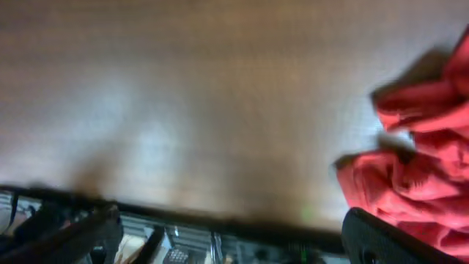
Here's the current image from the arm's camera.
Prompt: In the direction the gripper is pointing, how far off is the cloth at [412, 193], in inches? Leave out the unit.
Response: 4.1

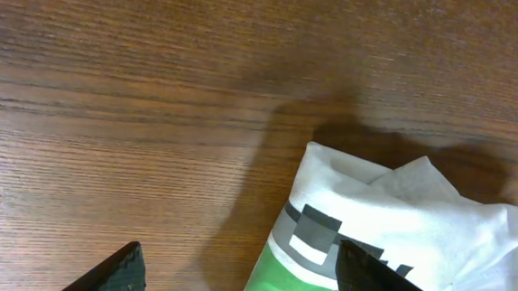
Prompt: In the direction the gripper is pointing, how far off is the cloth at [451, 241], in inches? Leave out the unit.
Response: 1.9

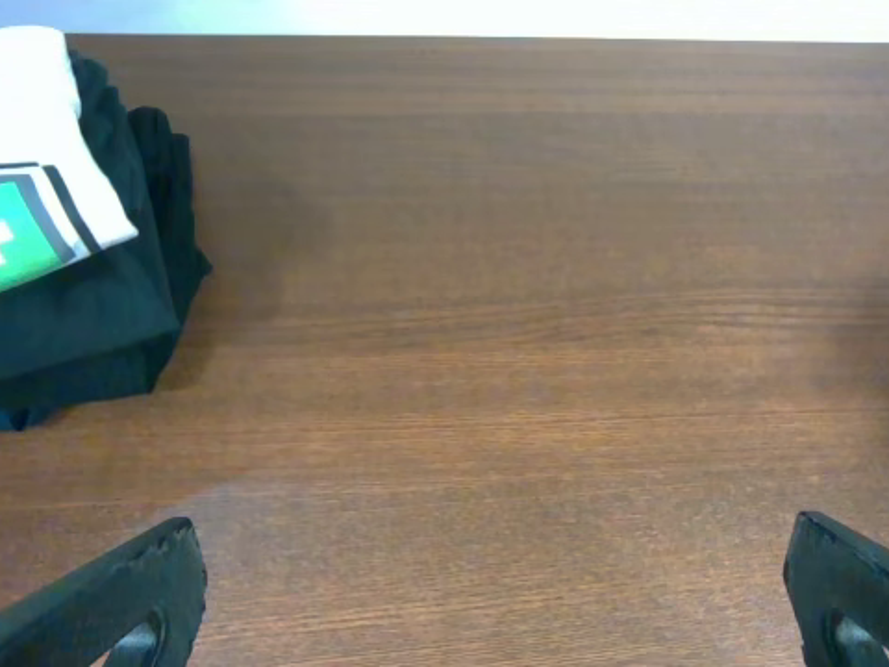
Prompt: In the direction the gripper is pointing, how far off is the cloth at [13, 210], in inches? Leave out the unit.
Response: 8.3

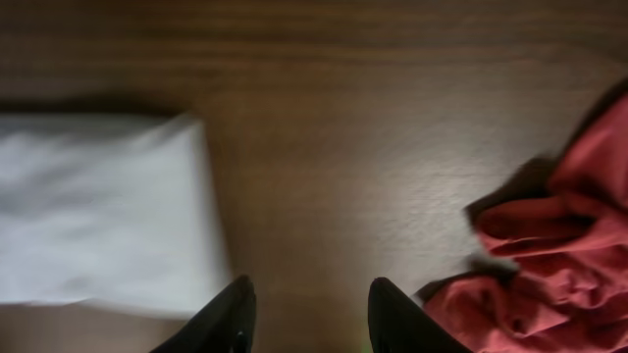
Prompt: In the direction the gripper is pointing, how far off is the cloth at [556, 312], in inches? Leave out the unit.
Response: 4.1

